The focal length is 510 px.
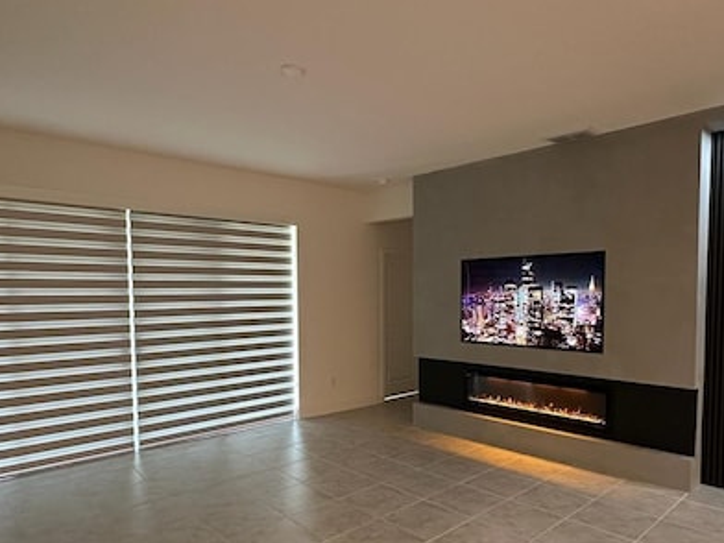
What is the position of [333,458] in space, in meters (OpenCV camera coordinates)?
(-0.25, 1.68, 4.43)

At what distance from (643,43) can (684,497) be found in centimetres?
299

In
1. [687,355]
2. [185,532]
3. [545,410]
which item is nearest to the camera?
[185,532]

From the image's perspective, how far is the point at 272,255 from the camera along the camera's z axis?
5.89 meters

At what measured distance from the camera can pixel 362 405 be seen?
21.7ft

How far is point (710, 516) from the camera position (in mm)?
3098

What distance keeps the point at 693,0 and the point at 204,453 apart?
4.74 meters

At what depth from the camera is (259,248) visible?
5.81 metres

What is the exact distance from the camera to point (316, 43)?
9.05 ft

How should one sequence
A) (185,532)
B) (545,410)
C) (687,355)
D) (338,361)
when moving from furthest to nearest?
(338,361) → (545,410) → (687,355) → (185,532)

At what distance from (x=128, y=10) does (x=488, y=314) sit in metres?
3.68

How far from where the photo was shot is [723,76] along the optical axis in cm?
304

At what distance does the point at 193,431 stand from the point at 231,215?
2271 millimetres

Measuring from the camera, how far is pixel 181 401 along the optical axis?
516cm

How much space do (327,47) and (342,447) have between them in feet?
11.3

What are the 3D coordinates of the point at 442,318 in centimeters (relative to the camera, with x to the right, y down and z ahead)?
(86, 52, 534)

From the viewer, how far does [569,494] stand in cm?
351

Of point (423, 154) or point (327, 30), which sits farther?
point (423, 154)

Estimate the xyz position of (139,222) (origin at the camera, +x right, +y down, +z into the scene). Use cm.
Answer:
(-207, -43, 497)

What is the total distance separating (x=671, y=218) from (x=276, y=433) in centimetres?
416

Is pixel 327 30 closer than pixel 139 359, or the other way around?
pixel 327 30

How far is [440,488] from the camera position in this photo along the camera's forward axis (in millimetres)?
3665

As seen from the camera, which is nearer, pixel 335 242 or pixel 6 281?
pixel 6 281
